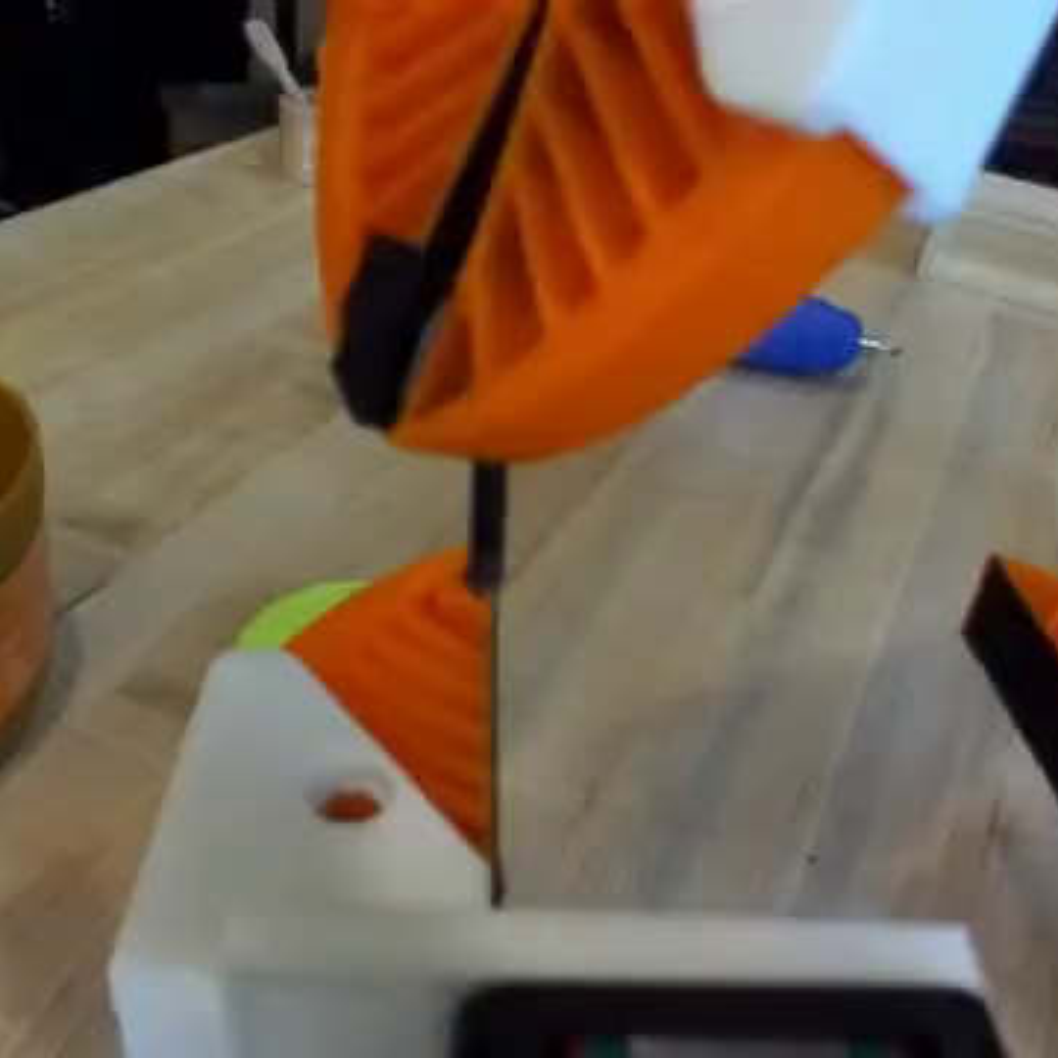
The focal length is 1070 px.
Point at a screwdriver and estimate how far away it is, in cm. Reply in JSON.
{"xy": [815, 342], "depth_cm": 61.8}
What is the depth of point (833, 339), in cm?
61.9
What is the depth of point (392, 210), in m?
0.129
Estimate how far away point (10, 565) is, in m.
0.321
